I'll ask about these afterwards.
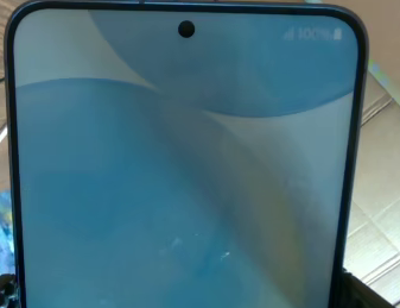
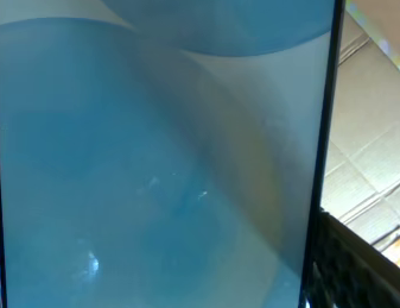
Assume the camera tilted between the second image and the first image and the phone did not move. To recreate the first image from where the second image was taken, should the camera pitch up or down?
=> up
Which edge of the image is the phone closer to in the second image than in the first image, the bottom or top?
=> top
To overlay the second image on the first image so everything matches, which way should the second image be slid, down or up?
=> down
